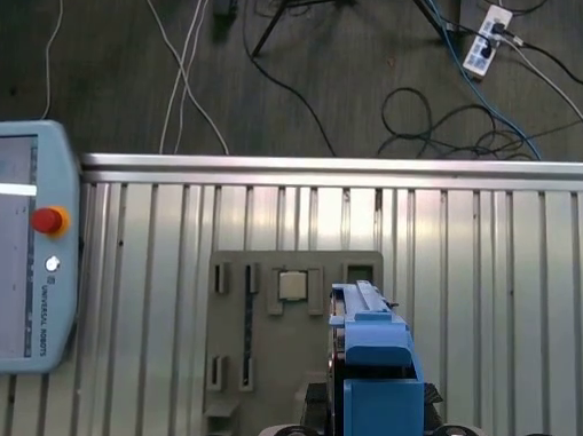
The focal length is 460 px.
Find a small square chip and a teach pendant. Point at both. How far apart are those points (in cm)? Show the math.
Small square chip: pixel (290, 284), depth ≈ 53.1 cm
Teach pendant: pixel (22, 248), depth ≈ 52.8 cm
Difference across the image ≈ 31.8 cm
Depth difference = 53.1 - 52.8 = 0.3 cm
Total distance = √(difference across the image² + depth difference²) = √(31.8² + 0.3²) = 31.8 cm
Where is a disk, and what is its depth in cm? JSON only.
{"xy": [370, 379], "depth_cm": 11.9}
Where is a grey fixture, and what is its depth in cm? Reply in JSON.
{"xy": [231, 327], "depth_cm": 53.6}
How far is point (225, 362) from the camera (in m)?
0.523
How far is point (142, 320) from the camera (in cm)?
54.9
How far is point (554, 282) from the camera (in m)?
0.543
